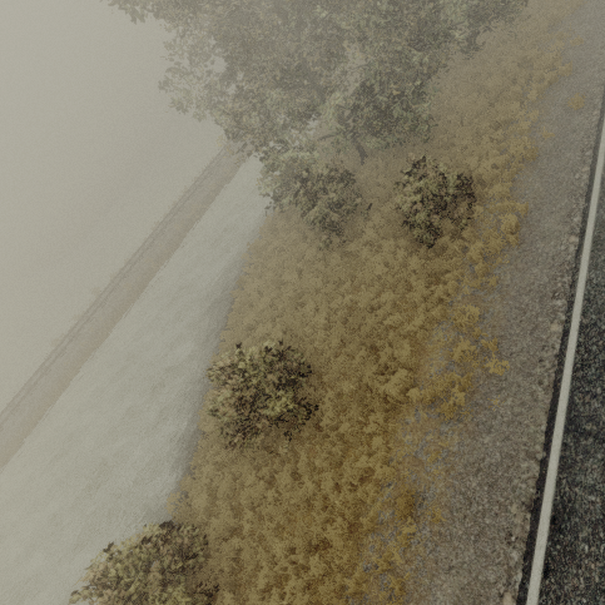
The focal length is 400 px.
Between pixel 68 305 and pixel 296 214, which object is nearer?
pixel 296 214

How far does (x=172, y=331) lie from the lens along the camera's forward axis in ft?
76.4

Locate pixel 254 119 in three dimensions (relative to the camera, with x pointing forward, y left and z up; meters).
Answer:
(16.25, 1.83, 7.32)

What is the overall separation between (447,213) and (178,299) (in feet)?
56.7

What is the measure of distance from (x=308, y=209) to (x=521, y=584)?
13.8 meters

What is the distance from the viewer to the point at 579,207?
10972 mm

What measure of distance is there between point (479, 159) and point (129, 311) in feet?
80.7

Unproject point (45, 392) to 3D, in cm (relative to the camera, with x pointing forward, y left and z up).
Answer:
(2746, 1627, -576)

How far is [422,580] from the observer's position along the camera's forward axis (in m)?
8.01

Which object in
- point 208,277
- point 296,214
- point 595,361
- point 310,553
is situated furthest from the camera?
point 208,277

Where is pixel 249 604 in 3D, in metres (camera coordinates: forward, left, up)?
(9.93, 1.23, -7.31)

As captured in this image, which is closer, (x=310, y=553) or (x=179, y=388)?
(x=310, y=553)

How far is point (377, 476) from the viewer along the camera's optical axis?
9.86 m

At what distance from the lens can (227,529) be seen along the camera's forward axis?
38.9ft

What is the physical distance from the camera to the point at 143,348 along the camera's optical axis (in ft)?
79.6

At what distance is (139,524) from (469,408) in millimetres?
12510

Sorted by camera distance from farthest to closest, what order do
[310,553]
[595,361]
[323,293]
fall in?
1. [323,293]
2. [310,553]
3. [595,361]

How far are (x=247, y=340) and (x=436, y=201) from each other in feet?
30.2

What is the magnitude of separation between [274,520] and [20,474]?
1978cm

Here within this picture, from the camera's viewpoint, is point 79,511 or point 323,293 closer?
point 323,293

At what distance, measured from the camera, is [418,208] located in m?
13.2

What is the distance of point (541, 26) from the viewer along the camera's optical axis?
59.3 feet
